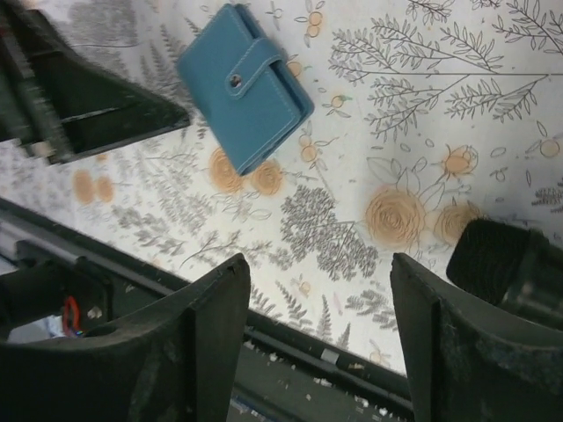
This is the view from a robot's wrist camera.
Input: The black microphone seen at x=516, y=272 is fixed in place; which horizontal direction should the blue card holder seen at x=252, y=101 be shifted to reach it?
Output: right
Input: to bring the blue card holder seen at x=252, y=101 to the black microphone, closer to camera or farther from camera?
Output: closer
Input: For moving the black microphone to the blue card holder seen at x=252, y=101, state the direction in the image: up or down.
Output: up
